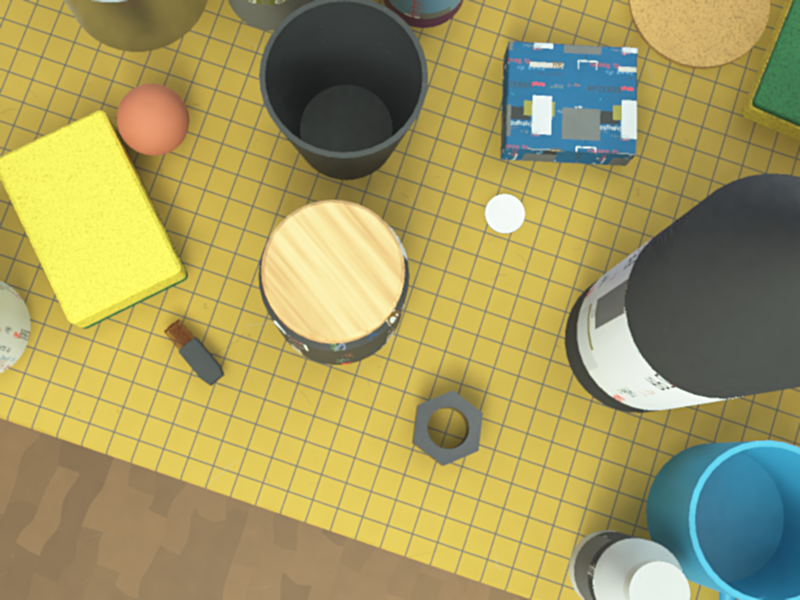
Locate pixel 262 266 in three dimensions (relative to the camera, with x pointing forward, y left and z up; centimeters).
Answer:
(55.5, 7.0, 1.7)

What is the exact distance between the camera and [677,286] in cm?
43.4

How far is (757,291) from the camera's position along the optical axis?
0.401 meters

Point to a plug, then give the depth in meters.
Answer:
[195, 353], 0.647 meters

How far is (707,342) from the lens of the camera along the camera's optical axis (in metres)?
0.429

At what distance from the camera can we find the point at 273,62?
1.956 feet

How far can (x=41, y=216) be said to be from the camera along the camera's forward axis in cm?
63.6

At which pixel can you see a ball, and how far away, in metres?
(153, 119), 0.636 metres

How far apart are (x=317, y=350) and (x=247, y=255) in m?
0.117

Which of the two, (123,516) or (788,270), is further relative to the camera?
(123,516)

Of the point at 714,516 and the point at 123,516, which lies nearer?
the point at 714,516

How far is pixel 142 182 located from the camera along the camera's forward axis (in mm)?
670

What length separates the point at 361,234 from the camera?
55.8cm

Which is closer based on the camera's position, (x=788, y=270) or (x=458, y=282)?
(x=788, y=270)

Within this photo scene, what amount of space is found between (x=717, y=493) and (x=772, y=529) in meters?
0.039

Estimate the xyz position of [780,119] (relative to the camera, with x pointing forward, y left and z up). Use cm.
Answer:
(67.4, -23.5, 11.2)

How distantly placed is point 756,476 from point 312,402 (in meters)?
0.271

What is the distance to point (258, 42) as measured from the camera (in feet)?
2.258
